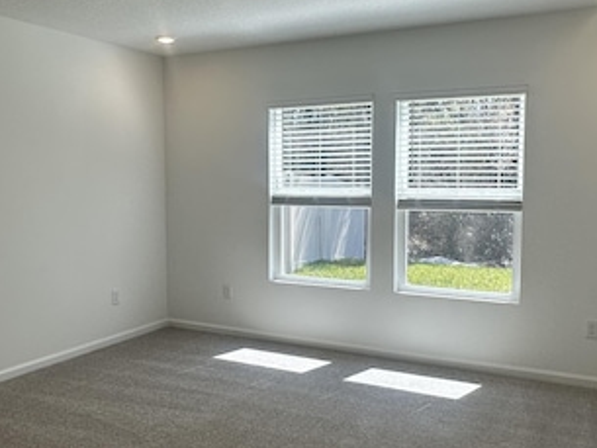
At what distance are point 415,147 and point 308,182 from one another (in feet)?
3.15

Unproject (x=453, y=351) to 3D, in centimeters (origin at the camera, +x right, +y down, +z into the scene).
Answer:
(113, 94, 483)

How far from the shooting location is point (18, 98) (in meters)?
4.49

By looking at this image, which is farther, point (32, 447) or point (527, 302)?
point (527, 302)

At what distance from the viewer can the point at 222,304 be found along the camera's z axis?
5.79 m

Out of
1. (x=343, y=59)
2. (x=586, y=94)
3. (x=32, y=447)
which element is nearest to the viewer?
(x=32, y=447)

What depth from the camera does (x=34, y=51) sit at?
15.1 ft

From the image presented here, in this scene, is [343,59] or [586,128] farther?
[343,59]

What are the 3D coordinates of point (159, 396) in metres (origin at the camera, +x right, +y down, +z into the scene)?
(-0.90, 1.11, 4.16)

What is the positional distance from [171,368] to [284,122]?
2213 millimetres

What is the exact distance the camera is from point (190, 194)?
19.2 feet

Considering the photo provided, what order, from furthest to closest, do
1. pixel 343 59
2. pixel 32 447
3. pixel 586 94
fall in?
pixel 343 59, pixel 586 94, pixel 32 447

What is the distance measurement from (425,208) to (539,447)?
6.42 feet

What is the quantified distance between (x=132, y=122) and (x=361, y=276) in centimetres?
235

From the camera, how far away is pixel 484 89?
4.61 meters

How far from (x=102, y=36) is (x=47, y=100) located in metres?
0.70

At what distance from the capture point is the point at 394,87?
4.92m

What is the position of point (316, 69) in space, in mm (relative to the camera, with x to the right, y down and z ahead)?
(132, -1237, 5214)

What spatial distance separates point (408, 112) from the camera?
4936mm

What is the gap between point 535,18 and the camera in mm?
4427

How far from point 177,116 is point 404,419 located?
3.40m

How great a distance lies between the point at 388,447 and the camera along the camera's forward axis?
3.43m
